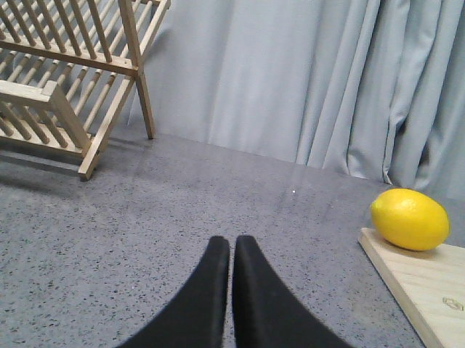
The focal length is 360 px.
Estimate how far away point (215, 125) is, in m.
0.788
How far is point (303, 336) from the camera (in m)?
0.065
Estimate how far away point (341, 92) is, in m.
0.725
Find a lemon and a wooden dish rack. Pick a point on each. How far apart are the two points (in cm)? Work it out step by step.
Lemon: pixel (412, 221), depth: about 37.5 cm
Wooden dish rack: pixel (55, 41), depth: about 50.8 cm
Difference in the image plane: about 49.2 cm
Depth difference = 50.8 - 37.5 = 13.3 cm
Total distance = sqrt(difference in the image plane^2 + depth difference^2) = sqrt(49.2^2 + 13.3^2) = 51.0 cm
